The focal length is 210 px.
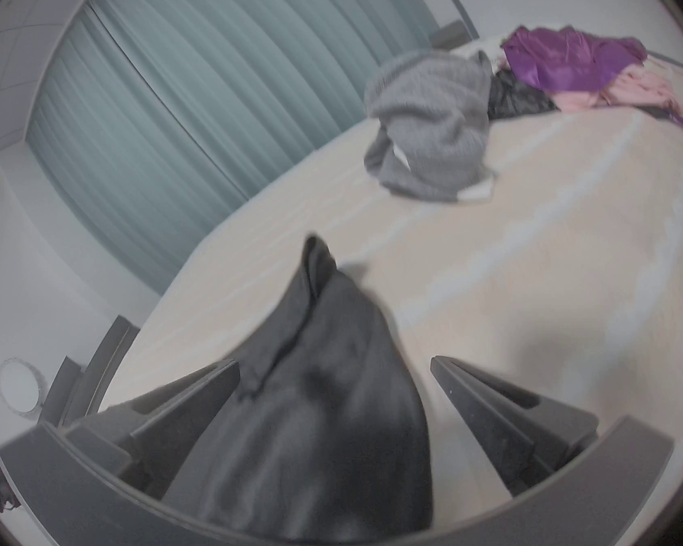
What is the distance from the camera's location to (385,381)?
9.3 cm

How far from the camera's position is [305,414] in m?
0.10

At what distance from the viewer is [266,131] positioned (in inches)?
41.65

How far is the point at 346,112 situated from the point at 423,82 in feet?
3.85

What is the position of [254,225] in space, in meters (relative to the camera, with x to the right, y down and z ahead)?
(-0.212, -0.115, 0.482)

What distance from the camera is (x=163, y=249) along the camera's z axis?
149.2 cm

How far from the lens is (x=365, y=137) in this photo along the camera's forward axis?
0.50 m

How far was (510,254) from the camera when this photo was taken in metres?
0.10

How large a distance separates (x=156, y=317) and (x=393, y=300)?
0.79 metres

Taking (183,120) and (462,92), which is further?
(183,120)

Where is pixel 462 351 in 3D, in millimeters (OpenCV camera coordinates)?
(55, 36, 86)

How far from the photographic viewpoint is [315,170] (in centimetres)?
53.9

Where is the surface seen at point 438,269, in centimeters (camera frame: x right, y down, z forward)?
(5.9, -0.1, 12.2)

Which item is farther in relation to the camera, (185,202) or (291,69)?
(185,202)

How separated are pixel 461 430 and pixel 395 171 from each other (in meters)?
0.19

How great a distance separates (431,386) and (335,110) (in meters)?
1.37

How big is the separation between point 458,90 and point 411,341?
0.791 ft

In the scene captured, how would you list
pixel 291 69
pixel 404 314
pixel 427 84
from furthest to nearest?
pixel 291 69 > pixel 427 84 > pixel 404 314

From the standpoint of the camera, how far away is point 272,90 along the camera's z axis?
2.980 feet

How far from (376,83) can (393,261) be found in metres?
0.22

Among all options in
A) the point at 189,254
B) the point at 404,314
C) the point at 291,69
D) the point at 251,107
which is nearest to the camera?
the point at 404,314

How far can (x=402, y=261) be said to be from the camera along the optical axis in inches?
5.65

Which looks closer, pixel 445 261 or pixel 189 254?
pixel 445 261
